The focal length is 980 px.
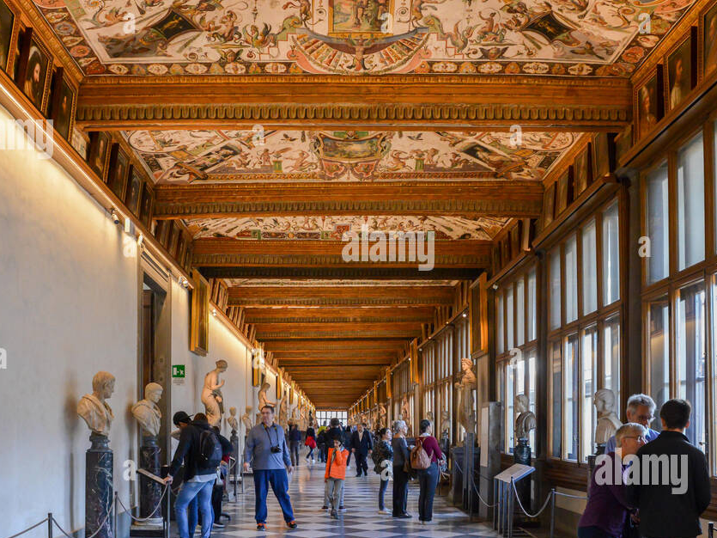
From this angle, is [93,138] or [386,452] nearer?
[93,138]

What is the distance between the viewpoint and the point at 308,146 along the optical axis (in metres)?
13.3

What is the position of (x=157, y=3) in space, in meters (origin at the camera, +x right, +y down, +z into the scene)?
(-1.77, -2.33, 8.72)

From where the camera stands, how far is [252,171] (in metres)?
14.5

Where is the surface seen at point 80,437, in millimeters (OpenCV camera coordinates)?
(-3158, 1909, 11169)

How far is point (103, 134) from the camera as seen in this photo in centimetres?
1206

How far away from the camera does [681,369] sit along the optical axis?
30.6 feet

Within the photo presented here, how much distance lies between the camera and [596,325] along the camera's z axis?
12.4 meters

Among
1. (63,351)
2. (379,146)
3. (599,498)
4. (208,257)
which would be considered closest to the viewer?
(599,498)

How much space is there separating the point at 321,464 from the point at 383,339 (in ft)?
22.5

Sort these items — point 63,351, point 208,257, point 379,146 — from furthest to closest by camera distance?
point 208,257
point 379,146
point 63,351

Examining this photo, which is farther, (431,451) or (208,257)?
(208,257)

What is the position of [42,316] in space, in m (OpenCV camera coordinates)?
(-3.11, 0.47, 9.72)

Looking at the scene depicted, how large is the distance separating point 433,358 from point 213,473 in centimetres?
2074

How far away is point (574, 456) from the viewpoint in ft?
44.0

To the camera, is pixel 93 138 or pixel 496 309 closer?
pixel 93 138

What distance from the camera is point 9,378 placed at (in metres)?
8.64

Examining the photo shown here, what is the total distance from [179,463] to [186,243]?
7760 mm

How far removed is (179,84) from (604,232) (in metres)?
5.48

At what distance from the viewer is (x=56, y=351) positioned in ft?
33.6

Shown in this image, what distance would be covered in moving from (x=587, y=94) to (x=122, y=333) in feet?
22.9

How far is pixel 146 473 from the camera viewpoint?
1196cm

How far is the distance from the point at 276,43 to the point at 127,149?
4.34 meters
